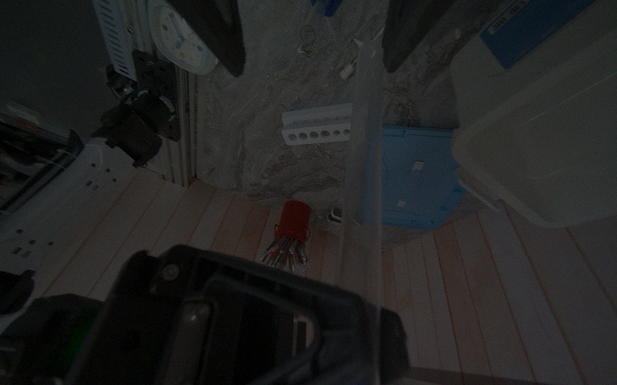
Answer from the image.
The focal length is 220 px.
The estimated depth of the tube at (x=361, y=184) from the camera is 84 millimeters.
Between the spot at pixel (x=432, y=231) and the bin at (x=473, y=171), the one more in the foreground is the bin at (x=473, y=171).
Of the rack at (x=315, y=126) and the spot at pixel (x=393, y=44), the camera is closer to the spot at pixel (x=393, y=44).
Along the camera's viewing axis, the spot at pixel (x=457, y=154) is 233 millimeters out.
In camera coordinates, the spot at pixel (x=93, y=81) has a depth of 458 millimeters.
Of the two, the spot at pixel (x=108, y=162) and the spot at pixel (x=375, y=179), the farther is the spot at pixel (x=108, y=162).
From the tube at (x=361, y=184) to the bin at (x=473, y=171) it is 231 millimeters.
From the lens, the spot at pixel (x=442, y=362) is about 532 millimeters away.
